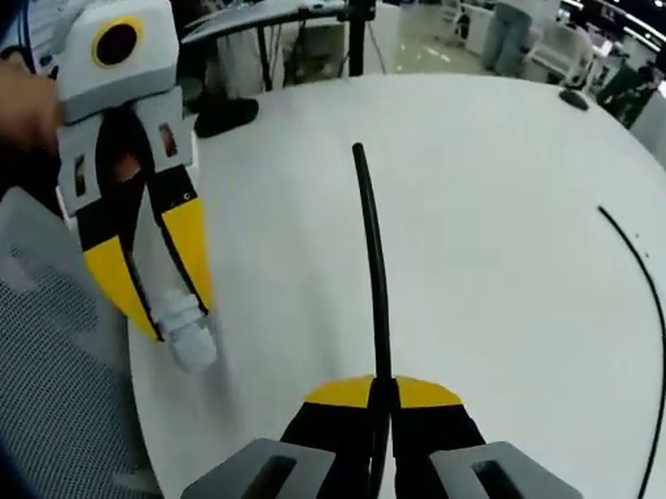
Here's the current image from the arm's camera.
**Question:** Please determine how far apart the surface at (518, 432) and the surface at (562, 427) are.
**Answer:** About 4.5 cm.

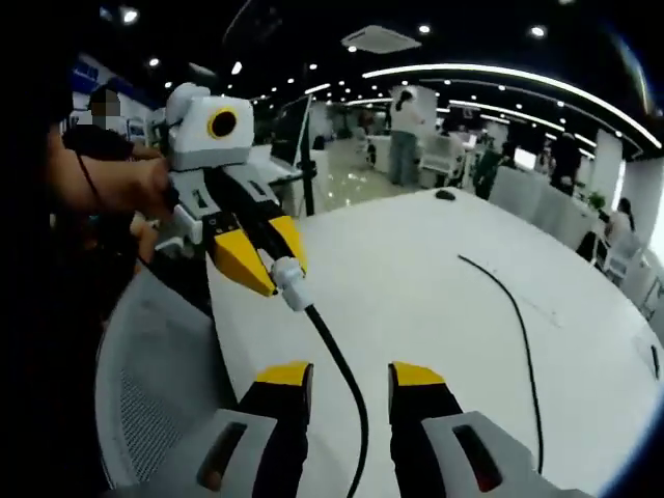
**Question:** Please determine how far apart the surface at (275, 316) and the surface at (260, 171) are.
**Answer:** About 52.1 cm.

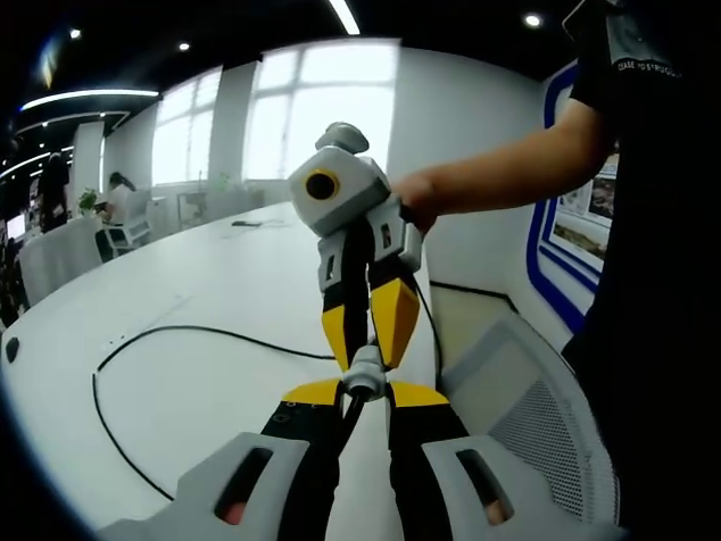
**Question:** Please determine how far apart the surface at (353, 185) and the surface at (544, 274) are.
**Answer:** About 212.8 cm.

